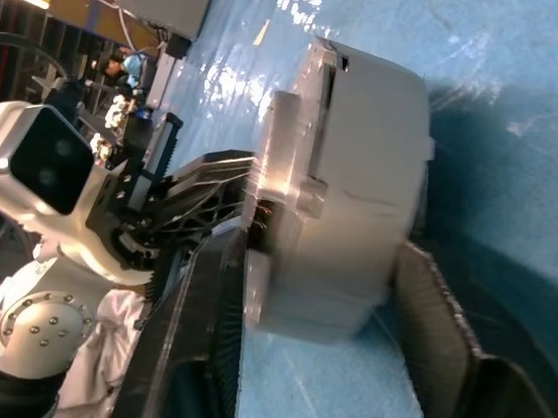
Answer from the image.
Of the motor housing at (356, 183) and the spot at (206, 169), which has the smaller depth?
[A] the motor housing at (356, 183)
[B] the spot at (206, 169)
Answer: [A]
Find the distance between the spot at (382, 120) and the camera.
[A] 9 cm
[B] 15 cm
[C] 27 cm
[D] 47 cm
Answer: [A]
Of the two, the spot at (521, 129) and the spot at (274, 14), which is closest to the camera?
[A] the spot at (521, 129)
[B] the spot at (274, 14)
Answer: [A]
Please estimate how far the spot at (259, 68) lies from the motor housing at (356, 183).
[A] 16 cm
[B] 26 cm
[C] 43 cm
Answer: [B]
How far is the spot at (259, 68) from me, looking through this camera?
[A] 32 cm
[B] 16 cm
[C] 8 cm
[D] 63 cm
Answer: [A]
What distance is the spot at (514, 8) from the camera at?
[A] 5 cm
[B] 11 cm
[C] 2 cm
[D] 23 cm
Answer: [B]
Quick one: depth of the spot at (509, 19)?
[A] 20 cm
[B] 11 cm
[C] 37 cm
[D] 6 cm
Answer: [B]
